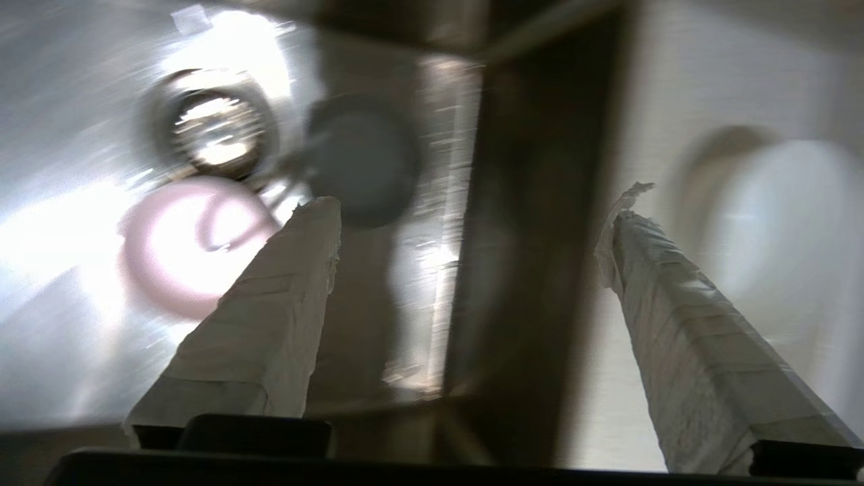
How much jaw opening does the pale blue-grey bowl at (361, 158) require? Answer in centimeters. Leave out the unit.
11.0

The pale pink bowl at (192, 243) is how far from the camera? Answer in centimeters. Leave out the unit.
37.2

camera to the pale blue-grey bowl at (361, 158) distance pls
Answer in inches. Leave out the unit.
16.1

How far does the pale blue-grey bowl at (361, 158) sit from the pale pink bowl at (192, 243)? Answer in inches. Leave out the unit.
6.4

